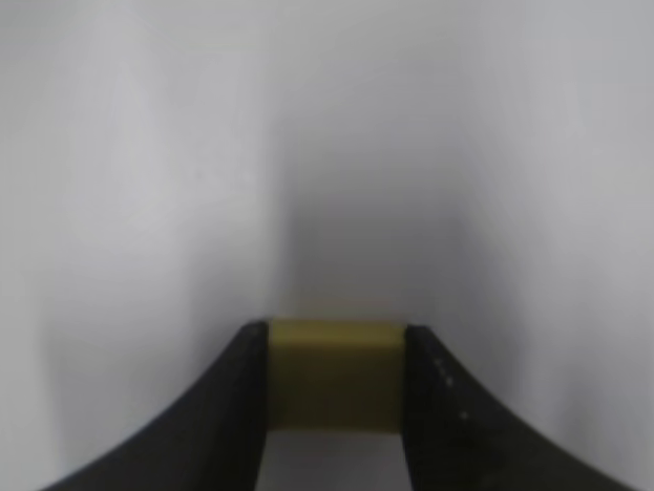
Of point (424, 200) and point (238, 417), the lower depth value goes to point (238, 417).
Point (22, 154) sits 11 centimetres from the camera.
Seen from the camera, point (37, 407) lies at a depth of 13 centimetres.
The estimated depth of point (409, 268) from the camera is 12 centimetres.
